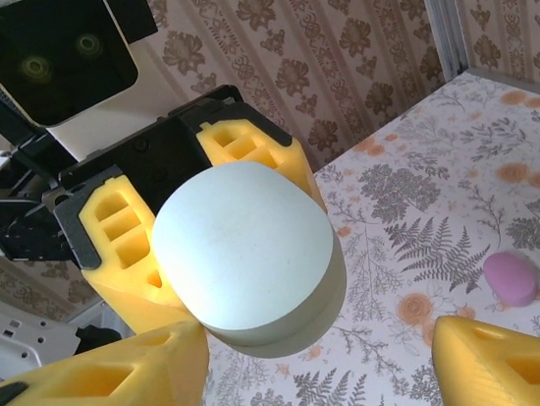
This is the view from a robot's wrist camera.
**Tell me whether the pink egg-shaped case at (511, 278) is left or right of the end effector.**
right

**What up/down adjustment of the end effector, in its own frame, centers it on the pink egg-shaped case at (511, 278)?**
down: 17.9 cm

